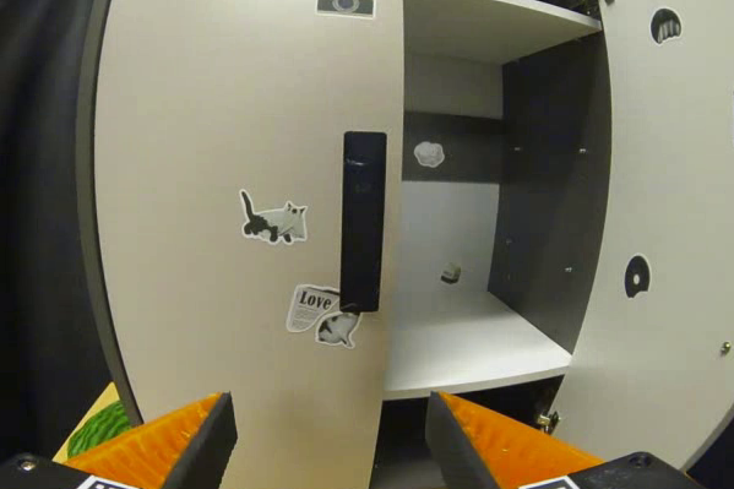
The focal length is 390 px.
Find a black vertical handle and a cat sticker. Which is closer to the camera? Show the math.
Black vertical handle: pixel (363, 141), depth ≈ 25.5 cm
Cat sticker: pixel (276, 224), depth ≈ 30.5 cm
Depths: 25.5 < 30.5
Answer: black vertical handle
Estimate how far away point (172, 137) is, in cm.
28.3
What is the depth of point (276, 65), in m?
0.27
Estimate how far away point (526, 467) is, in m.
0.08
